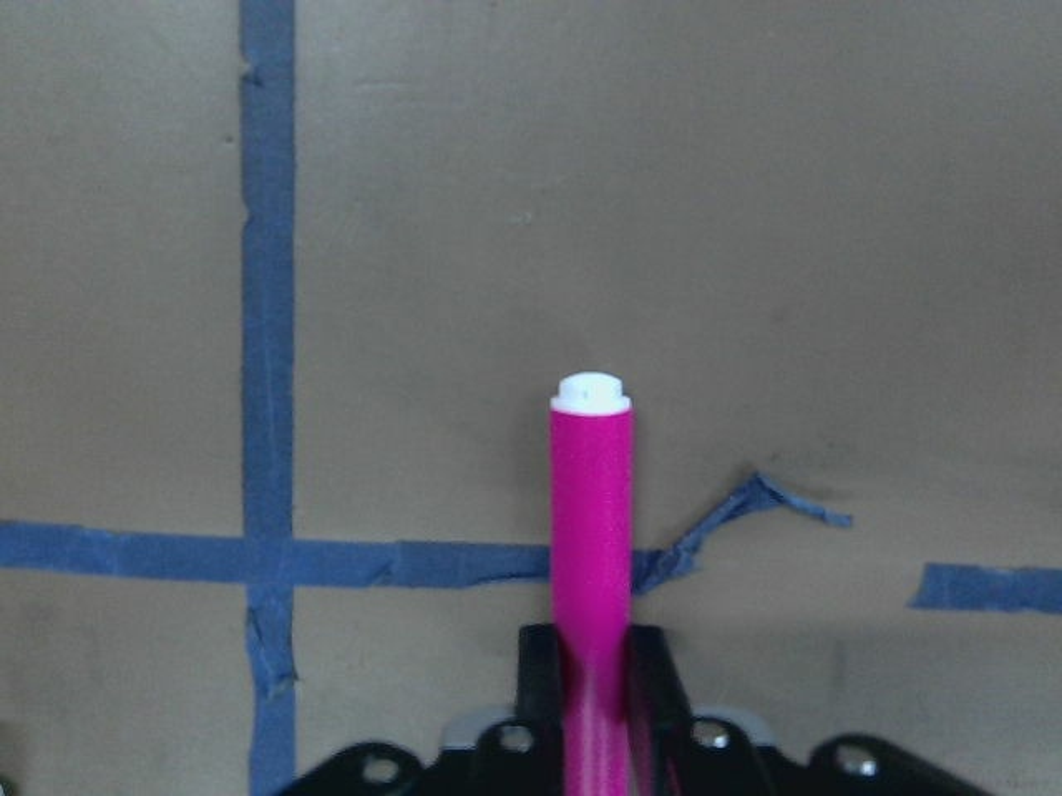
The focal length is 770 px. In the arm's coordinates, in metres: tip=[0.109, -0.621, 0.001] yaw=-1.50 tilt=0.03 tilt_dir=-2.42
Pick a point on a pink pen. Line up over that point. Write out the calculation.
Pink pen: pixel (591, 415)
Where the gripper would land: (592, 681)
Offset right in the image ≈ 0.000 m
Offset up in the image ≈ 0.058 m
Image right, in the arm's axes = (cos(yaw), sin(yaw)) = (cos(-1.50), sin(-1.50)) = (0.071, -0.997)
Image up, in the arm's axes = (-sin(yaw), cos(yaw)) = (0.997, 0.071)
Move = offset right · image right + offset up · image up = 0.000 · (0.071, -0.997) + 0.058 · (0.997, 0.071) = (0.058, 0.004) m
Goal = tip + move = (0.109, -0.621) + (0.058, 0.004) = (0.167, -0.617) m
Distance to move = √(0.058² + 0.004²) = 0.058 m
Lined up to begin with (within 0.02 m)? 0.058 ≥ 0.02, so no
